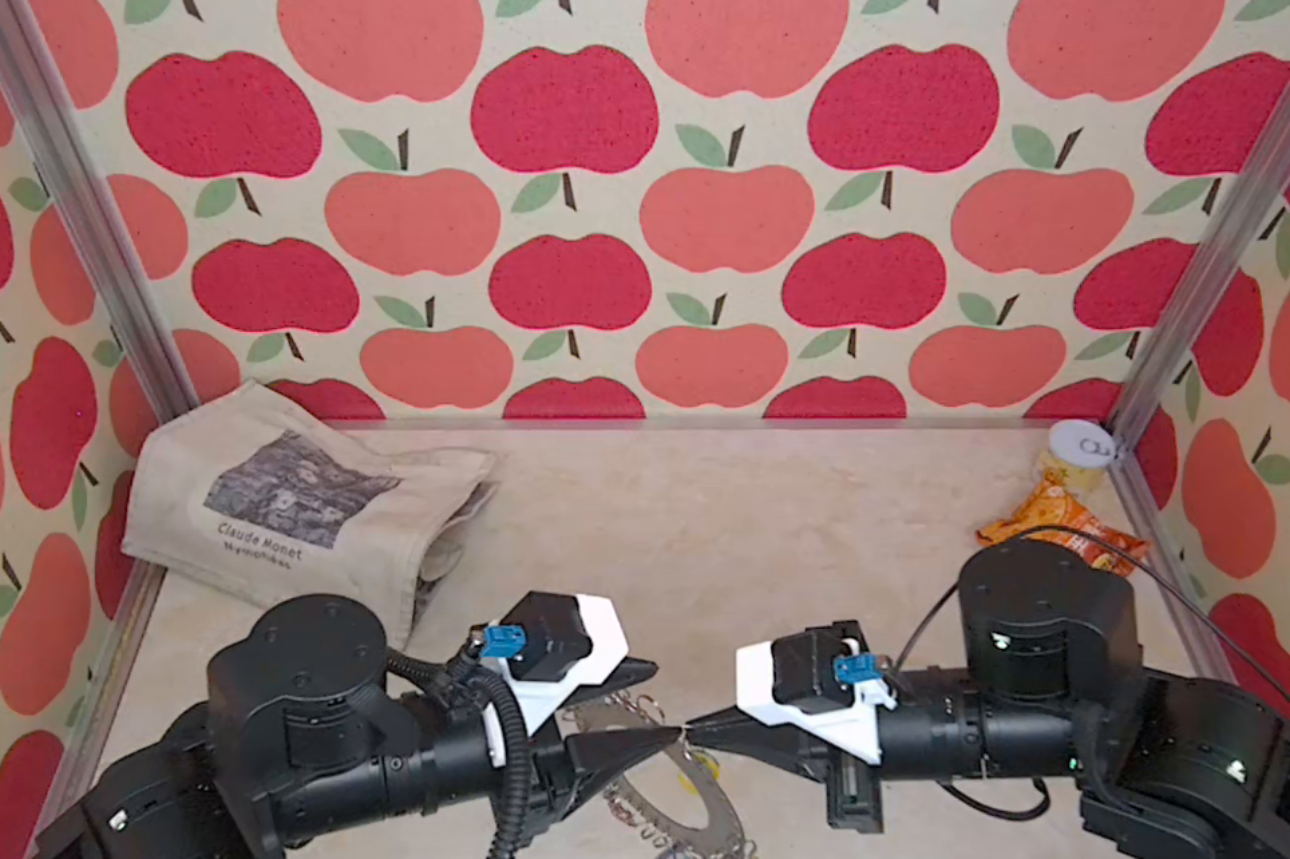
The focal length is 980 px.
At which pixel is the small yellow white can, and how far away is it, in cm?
(1077, 447), 113.7 cm
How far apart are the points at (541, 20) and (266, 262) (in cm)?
40.9
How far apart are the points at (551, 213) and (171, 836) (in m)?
0.813
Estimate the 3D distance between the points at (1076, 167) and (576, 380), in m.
0.600
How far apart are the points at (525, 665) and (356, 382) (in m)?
0.901
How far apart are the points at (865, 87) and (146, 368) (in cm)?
87.4
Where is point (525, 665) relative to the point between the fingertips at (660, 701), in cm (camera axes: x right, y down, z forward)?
-6.5, -3.7, -11.5
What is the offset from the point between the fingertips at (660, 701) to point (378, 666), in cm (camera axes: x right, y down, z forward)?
-12.4, -4.0, -13.4
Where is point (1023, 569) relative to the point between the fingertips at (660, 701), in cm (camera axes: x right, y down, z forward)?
15.9, -7.7, -9.1
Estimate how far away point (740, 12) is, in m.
0.916
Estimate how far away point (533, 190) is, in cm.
105.1
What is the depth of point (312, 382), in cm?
123.6
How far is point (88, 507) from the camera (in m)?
1.055
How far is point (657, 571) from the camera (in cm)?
109.8
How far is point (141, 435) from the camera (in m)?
1.098
